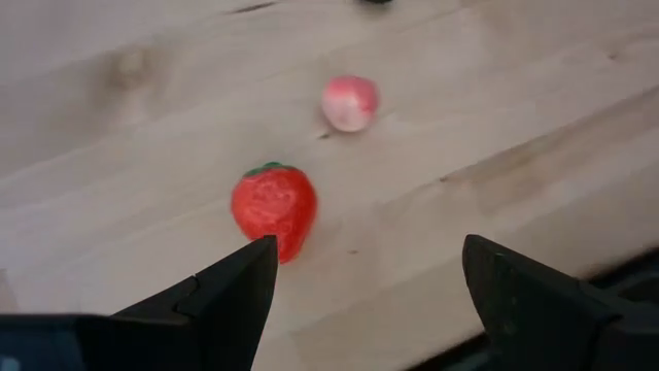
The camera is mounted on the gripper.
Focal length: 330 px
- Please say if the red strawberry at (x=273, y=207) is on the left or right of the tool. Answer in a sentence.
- For alignment with the red strawberry at (x=273, y=207), the direction of travel is left.
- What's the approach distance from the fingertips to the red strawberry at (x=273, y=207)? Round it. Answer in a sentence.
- Along where the gripper points, the separation between its tips and the red strawberry at (x=273, y=207) is 4cm.
